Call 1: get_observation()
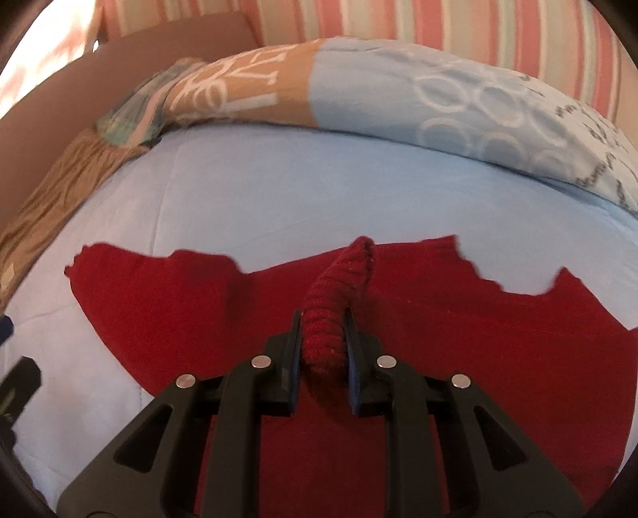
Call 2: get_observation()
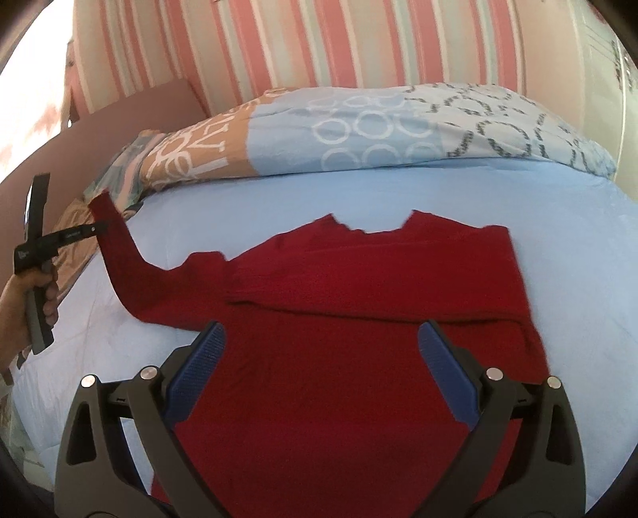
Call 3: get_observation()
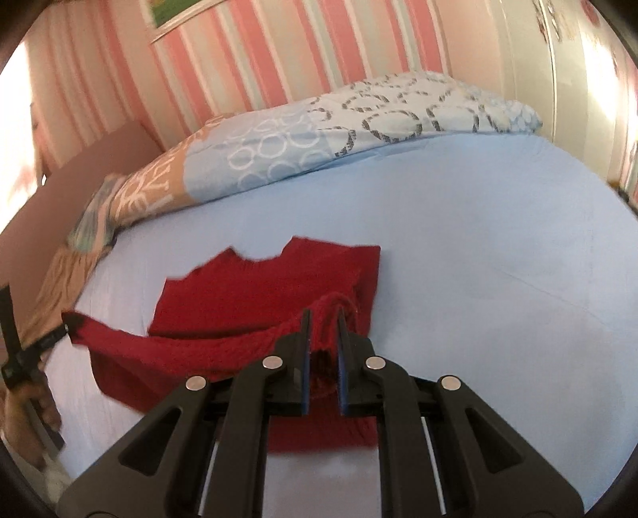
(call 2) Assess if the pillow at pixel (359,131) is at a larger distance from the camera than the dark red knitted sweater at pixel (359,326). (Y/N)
Y.

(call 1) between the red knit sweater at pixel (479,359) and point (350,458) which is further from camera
The red knit sweater at pixel (479,359).

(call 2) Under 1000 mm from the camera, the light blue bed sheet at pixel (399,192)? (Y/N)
Y.

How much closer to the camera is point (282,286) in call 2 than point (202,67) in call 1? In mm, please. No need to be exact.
247 mm.

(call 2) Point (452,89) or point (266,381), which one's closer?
Point (266,381).

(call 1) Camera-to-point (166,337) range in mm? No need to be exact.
170 mm.

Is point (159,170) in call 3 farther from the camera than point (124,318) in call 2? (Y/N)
Y.

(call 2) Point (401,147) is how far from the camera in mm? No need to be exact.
506 mm.

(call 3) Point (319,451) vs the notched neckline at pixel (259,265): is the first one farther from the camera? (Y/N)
N.

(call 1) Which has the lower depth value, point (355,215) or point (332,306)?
Point (332,306).

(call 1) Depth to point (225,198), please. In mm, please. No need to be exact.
312 mm.

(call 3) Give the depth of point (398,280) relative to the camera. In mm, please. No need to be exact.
334 mm.

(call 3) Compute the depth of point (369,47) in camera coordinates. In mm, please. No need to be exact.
1074 mm.

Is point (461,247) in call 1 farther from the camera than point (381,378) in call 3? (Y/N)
Y.

